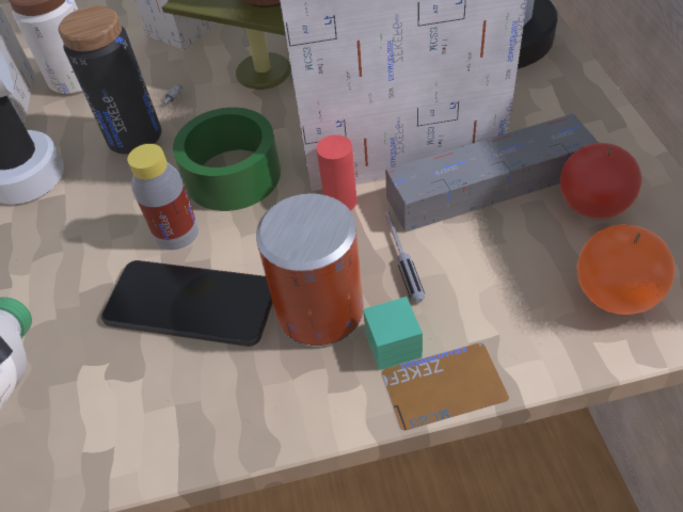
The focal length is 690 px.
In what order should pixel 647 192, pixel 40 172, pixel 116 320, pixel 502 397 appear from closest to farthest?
pixel 502 397 → pixel 116 320 → pixel 647 192 → pixel 40 172

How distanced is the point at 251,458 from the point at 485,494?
77.5cm

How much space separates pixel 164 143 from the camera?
0.74 metres

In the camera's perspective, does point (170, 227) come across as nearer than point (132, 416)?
No

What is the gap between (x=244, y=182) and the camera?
64.8cm

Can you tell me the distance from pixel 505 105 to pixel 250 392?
1.120ft

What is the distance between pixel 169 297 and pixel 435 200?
9.84 inches

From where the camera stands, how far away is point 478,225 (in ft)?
2.08

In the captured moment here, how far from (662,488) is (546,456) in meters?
0.21

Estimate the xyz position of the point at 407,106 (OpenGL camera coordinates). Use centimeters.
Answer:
(5.8, 13.3, -61.3)

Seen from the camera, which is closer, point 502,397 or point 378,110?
point 502,397

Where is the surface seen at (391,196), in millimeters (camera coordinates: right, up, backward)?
(46, 55, -645)

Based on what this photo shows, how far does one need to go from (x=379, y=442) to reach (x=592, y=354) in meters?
0.18

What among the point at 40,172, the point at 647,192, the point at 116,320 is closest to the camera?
the point at 116,320

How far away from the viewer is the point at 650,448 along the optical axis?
1.05 meters

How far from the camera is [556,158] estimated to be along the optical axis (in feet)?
2.06

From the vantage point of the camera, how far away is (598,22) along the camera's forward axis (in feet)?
3.02

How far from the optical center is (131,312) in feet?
1.95

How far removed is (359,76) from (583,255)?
0.23 metres

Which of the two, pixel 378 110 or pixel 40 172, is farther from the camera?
pixel 40 172

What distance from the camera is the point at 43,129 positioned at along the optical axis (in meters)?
0.77

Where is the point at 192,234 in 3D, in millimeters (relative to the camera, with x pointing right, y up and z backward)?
(-139, 20, -644)

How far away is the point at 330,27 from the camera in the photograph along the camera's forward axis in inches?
21.30
